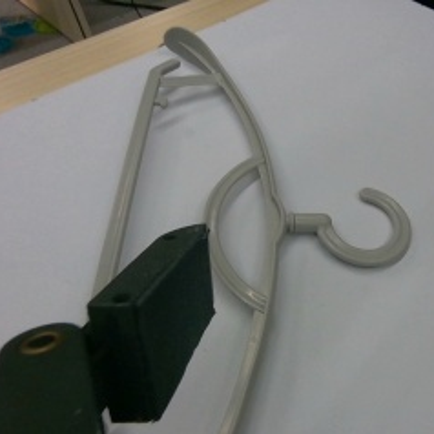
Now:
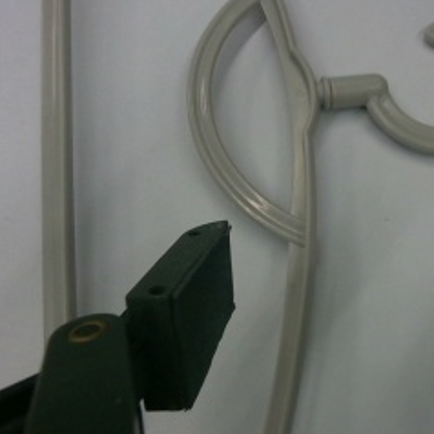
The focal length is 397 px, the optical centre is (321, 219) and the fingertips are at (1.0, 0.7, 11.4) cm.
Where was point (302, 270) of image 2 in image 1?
[259, 328]
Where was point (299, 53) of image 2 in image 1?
[278, 198]
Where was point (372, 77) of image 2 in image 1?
[322, 215]
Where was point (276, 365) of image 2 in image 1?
[230, 399]
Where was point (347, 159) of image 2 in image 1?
[301, 265]
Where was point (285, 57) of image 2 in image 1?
[268, 199]
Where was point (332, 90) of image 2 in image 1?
[295, 220]
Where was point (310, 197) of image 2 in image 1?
[272, 280]
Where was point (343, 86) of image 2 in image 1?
[303, 219]
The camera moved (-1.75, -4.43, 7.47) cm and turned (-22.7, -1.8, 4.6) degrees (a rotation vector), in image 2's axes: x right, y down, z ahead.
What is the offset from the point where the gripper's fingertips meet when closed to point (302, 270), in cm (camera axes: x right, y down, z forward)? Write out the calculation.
Same point in image 1: (259, 328)
Lens distortion: small
Corrected for the turn = (259, 328) rotated by (22.7, 1.8, -4.6) degrees = (276, 172)
Shift in y = 172 - 270 = -98 px
Pixels from centre = 172 - 219 = -47 px
Depth = (focal length × move down - pixels from centre × move ahead) / shift = (397 × (-4.43) - (-47) × 7.47) / (-98) = (-1758.71 - (-351.09)) / (-98) = -1407.62 / (-98) = 14.4 cm
Right of the camera = (x - centre x) × depth / focal length = (302 - 321) × 14.4 / 397 = -0.7 cm
Down from the camera = (y - centre y) × depth / focal length = (270 - 219) × 14.4 / 397 = 1.8 cm
From the fingertips = (right, down, depth) - fingertips = (-0.7, 1.8, 14.4) - (1.0, 0.7, 11.4) = (-1.7, 1.1, 3.0) cm
Would closing now pinch that exact spot? no
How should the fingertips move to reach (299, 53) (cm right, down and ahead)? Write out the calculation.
Same point in image 1: (278, 198)
Lens distortion: small
Corrected for the turn = (278, 198) rotated by (22.7, 1.8, -4.6) degrees = (278, 32)
Shift in x = 278 - 299 = -21 px
Pixels from centre = 278 - 321 = -43 px
Depth = (focal length × move right - pixels from centre × move ahead) / shift = (397 × (-1.75) - (-43) × 7.47) / (-21) = (-694.75 - (-321.21)) / (-21) = -373.54 / (-21) = 17.8 cm
Right of the camera = (x - centre x) × depth / focal length = (299 - 321) × 17.8 / 397 = -1.0 cm
Down from the camera = (y - centre y) × depth / focal length = (53 - 219) × 17.8 / 397 = -7.4 cm
From the fingertips = (right, down, depth) - fingertips = (-1.0, -7.4, 17.8) - (1.0, 0.7, 11.4) = (-2.0, -8.1, 6.4) cm
Would closing now pinch that exact spot? no
